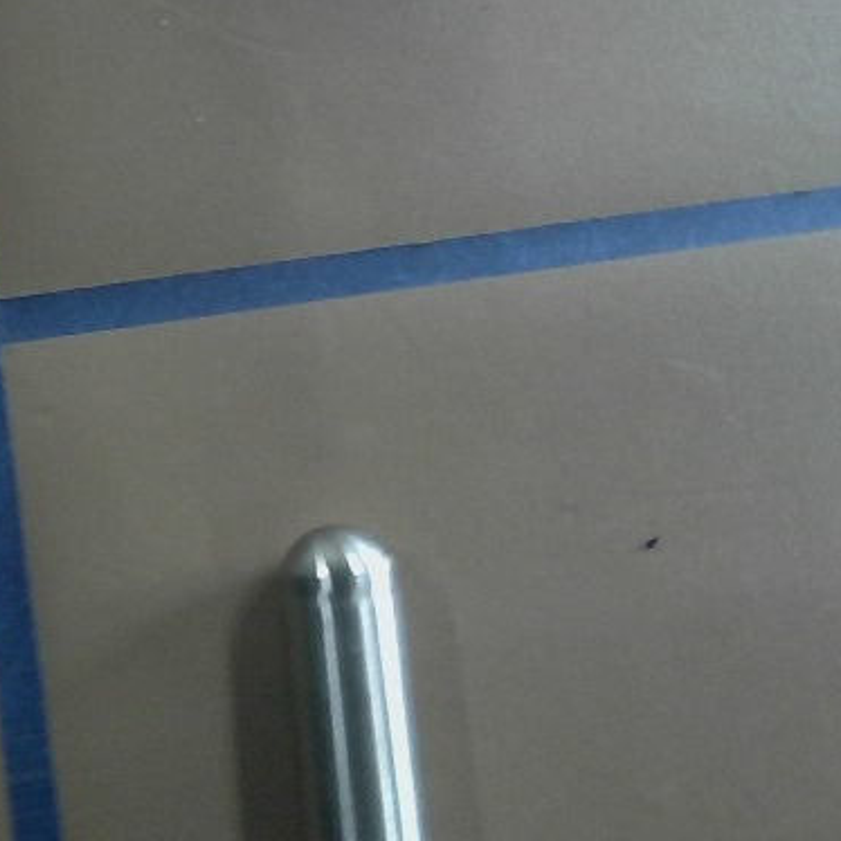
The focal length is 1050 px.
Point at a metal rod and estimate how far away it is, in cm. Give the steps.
Pixel: (349, 644)
Endpoints: (301, 691), (408, 680)
Size in the image = sqrt((408 - 301)**2 + (691 - 680)**2) = 108 px
Actual size ~ 2.2 cm
Distance = focal length * actual size / size in the image = 1050 * 2.2 / 108 = 21.4 cm
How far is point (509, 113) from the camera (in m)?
0.237
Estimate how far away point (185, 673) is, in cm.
21.5
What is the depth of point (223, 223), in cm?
23.0
